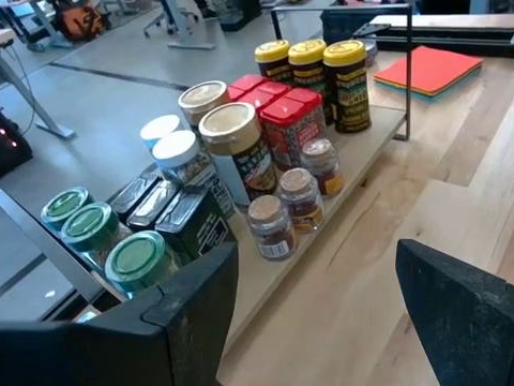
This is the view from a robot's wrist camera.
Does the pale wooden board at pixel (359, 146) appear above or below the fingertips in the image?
above
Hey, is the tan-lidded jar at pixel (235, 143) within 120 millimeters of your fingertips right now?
no
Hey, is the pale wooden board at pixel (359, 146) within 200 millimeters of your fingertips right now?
no
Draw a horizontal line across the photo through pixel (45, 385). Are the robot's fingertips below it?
no
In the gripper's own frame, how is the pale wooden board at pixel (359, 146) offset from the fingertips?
right: 86 millimeters; down: 35 millimeters; forward: 336 millimeters
